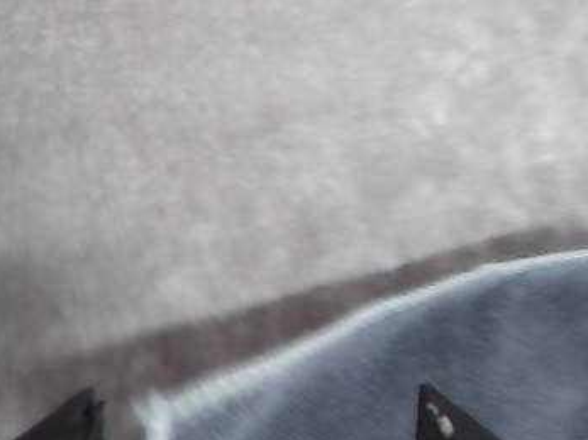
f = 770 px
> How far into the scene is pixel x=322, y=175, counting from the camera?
Approximately 23.5 cm
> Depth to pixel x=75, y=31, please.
Approximately 19.6 cm
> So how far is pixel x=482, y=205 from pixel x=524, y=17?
Approximately 9.4 cm
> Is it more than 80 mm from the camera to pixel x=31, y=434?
Yes
